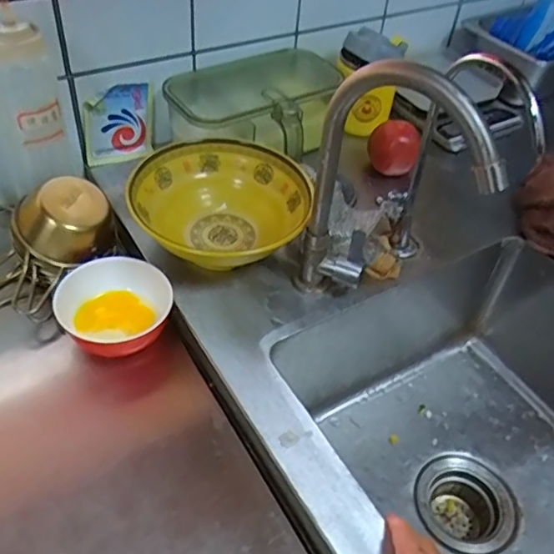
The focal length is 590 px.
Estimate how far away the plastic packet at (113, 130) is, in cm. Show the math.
Endpoints: (118, 84), (118, 163)
Physical size: about 9.6 cm
Apparent size = 163 - 84 = 79 px
Depth = focal length * physical size / apparent size = 590 * 9.6 / 79 = 71.7 cm
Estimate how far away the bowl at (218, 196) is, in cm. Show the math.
Endpoints: (125, 199), (313, 199)
Physical size: about 20.2 cm
Apparent size = 313 - 125 = 188 px
Depth = focal length * physical size / apparent size = 590 * 20.2 / 188 = 63.4 cm
